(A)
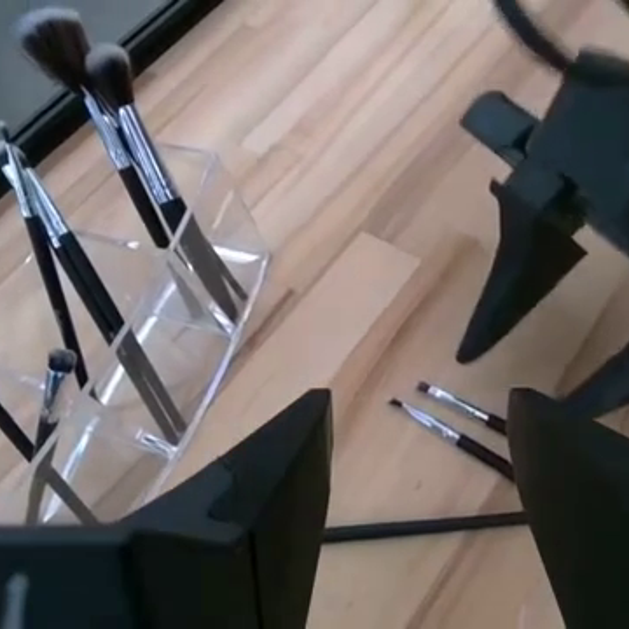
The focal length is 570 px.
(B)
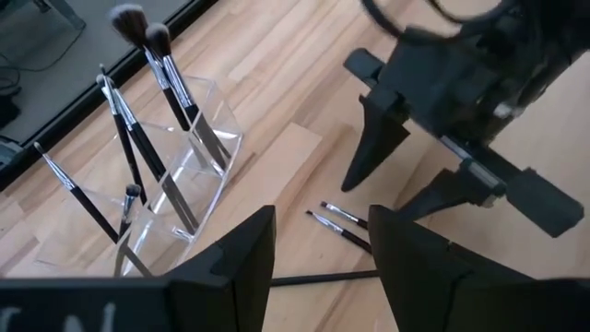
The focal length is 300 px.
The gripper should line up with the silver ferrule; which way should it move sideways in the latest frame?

Left

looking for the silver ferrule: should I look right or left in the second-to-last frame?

Left

